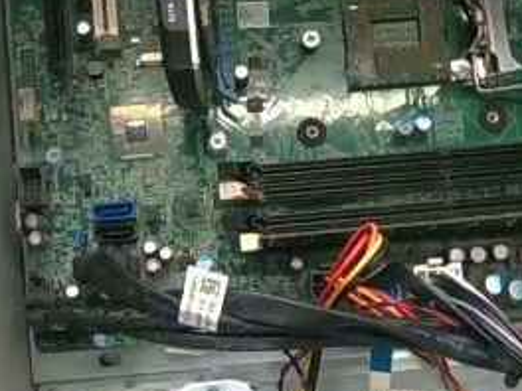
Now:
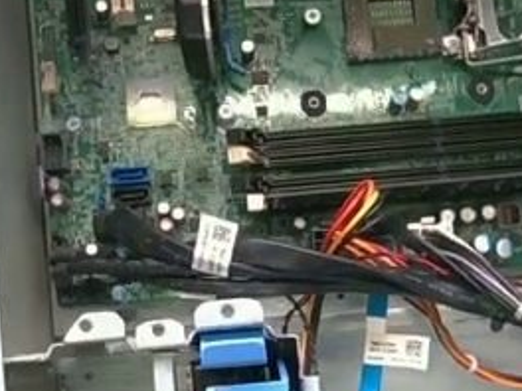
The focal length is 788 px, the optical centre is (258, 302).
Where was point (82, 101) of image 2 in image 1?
[63, 131]
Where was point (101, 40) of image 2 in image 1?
[84, 64]
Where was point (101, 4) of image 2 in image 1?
[83, 26]
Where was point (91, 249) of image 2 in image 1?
[72, 291]
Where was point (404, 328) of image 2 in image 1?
[410, 377]
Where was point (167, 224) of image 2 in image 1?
[153, 264]
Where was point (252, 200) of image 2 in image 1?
[245, 240]
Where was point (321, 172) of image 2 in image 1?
[320, 208]
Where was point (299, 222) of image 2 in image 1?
[296, 262]
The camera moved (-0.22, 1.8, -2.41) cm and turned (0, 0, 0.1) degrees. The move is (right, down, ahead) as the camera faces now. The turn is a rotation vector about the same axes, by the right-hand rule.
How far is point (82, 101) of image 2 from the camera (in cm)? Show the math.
Same point in image 1: (63, 131)
Lens distortion: small
With the camera's turn undone = (63, 131) rotated by (0, 0, -0.1) degrees = (63, 131)
Shift in y = 131 - 101 = 30 px
Pixels from centre = 131 - 302 = -171 px
Depth = (focal length * move down - pixels from centre * move ahead) / shift = (788 * 1.8 - (-171) * (-2.41)) / 30 = (1418.4 - 412.11) / 30 = 1006.29 / 30 = 33.5 cm
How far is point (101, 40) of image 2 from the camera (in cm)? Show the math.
Same point in image 1: (84, 64)
Lens distortion: small
With the camera's turn undone = (84, 64) rotated by (0, 0, -0.1) degrees = (84, 64)
Shift in y = 64 - 40 = 24 px
Pixels from centre = 64 - 302 = -238 px
Depth = (focal length * move down - pixels from centre * move ahead) / shift = (788 * 1.8 - (-238) * (-2.41)) / 24 = (1418.4 - 573.58) / 24 = 844.82 / 24 = 35.2 cm
